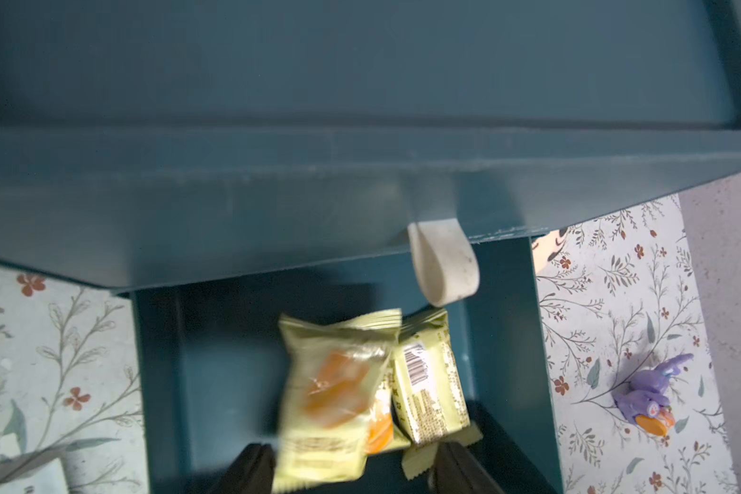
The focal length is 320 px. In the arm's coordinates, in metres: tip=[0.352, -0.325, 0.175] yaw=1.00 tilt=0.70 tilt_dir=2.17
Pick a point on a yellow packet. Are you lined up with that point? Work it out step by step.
Yellow packet: pixel (329, 392)
Where the gripper would land if it went straight down: (320, 411)
Error right in the picture ≈ 0.004 m
Error up in the picture ≈ 0.009 m
Picture right, in the arm's axes = (cos(yaw), sin(yaw)) = (cos(1.00), sin(1.00)) = (0.540, 0.841)
Picture up, in the arm's axes = (-sin(yaw), cos(yaw)) = (-0.841, 0.540)
Move = error right × picture right + error up × picture up = 0.004 × (0.540, 0.841) + 0.009 × (-0.841, 0.540) = (-0.005, 0.008) m
Target = tip + move = (0.352, -0.325) + (-0.005, 0.008) = (0.347, -0.317) m
Length of the move = √((-0.005)² + 0.008²) = 0.009 m
Lined up (within 0.02 m)? 0.009 < 0.02, so yes
